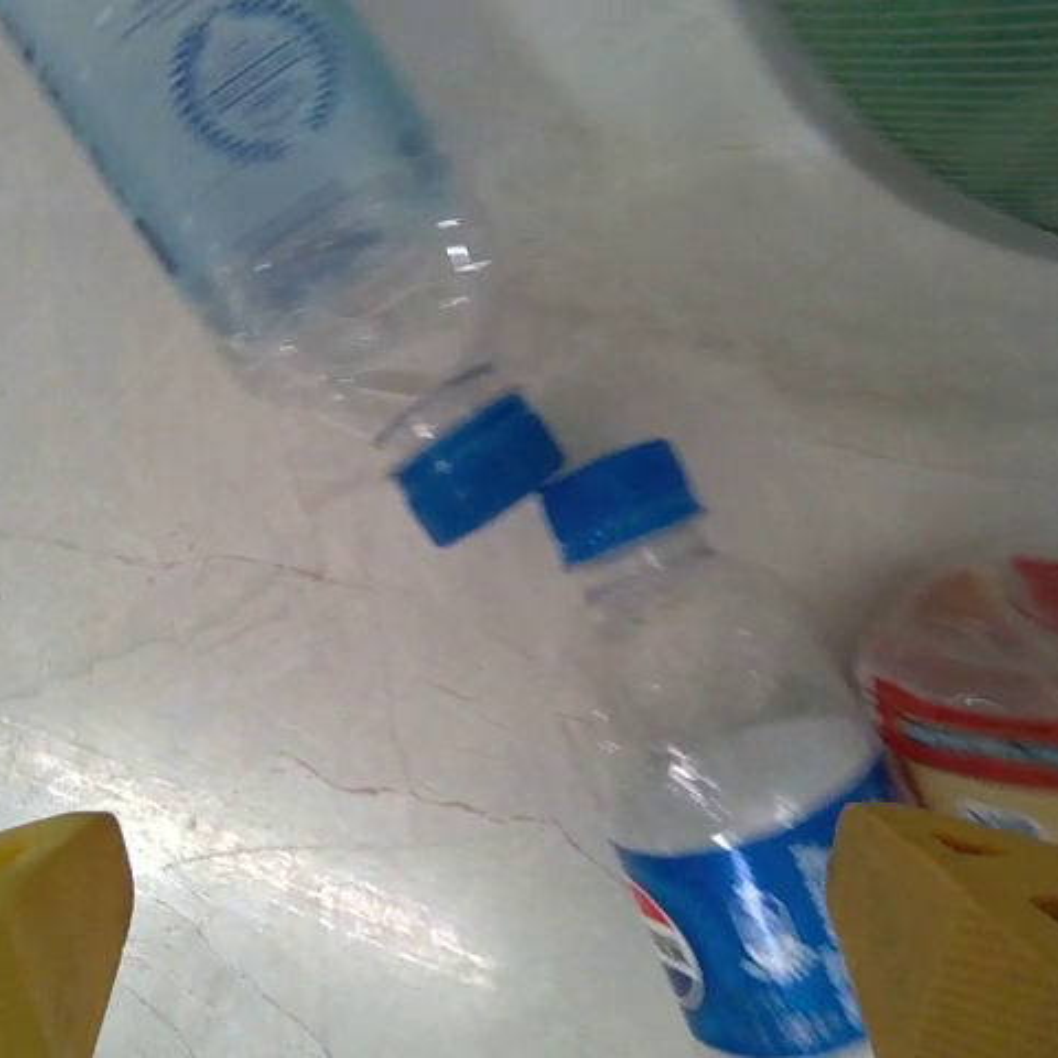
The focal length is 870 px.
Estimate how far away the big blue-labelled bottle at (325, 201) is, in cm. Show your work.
Physical size ~ 5.2 cm
Endpoints: (186, 294), (428, 133)
Size in pixels = sqrt((428 - 186)**2 + (294 - 133)**2) = 291 px
Distance = focal length * physical size / size in pixels = 870 * 5.2 / 291 = 15.5 cm
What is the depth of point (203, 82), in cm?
14.6
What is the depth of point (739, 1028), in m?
0.156
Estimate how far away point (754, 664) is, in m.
0.169
